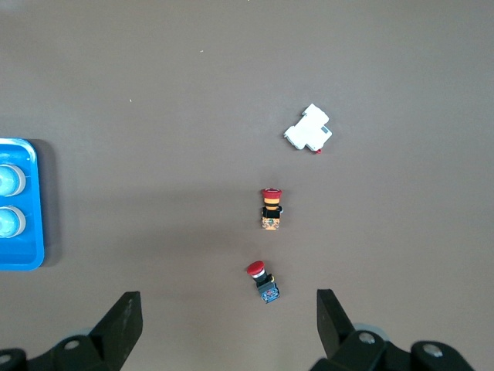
| in-plane offset from the tool axis to the white breaker block at (307, 129) (millimetres; positive means right and down) | (120, -119) |
| the white breaker block at (307, 129) depth from viewpoint (millimetres) | 539 |
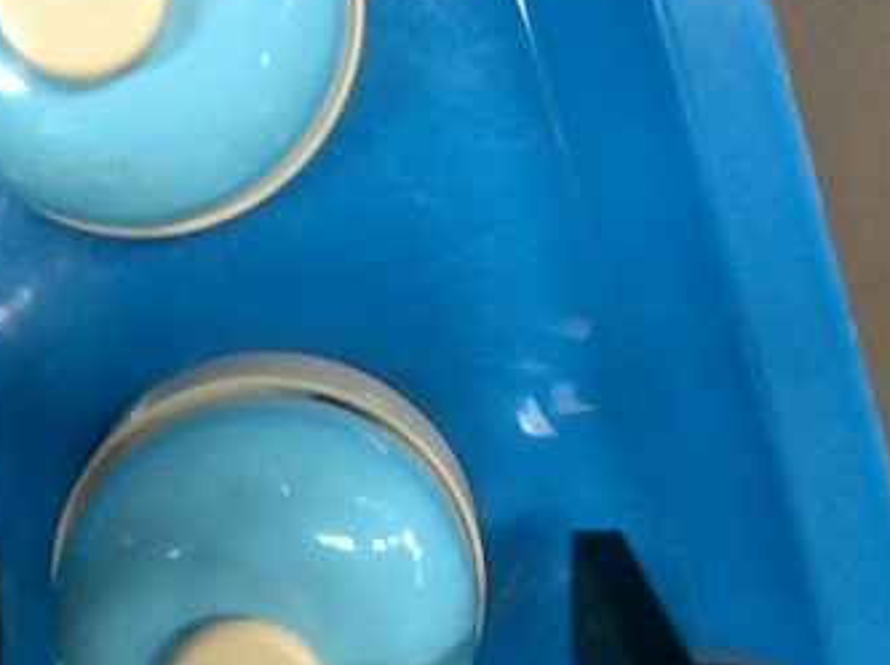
| in-plane offset from the tool axis to the light blue bell at (263, 538) (millimetres; positive means right and down) | (0, -21) |
| the light blue bell at (263, 538) depth from viewpoint (millimetres) | 125 |
